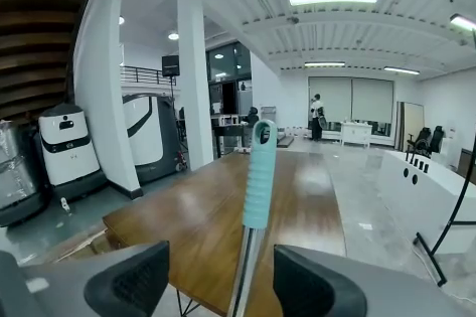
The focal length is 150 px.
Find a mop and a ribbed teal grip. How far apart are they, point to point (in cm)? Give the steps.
Mop: pixel (256, 210), depth ≈ 12.5 cm
Ribbed teal grip: pixel (263, 153), depth ≈ 12.4 cm
Difference across the image ≈ 4.9 cm
Depth difference = 12.5 - 12.4 = 0.1 cm
Distance = sqrt(difference across the image^2 + depth difference^2) = sqrt(4.9^2 + 0.1^2) = 4.9 cm
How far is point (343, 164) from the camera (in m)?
2.662
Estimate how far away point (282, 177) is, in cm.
58.3
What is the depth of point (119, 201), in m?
1.326
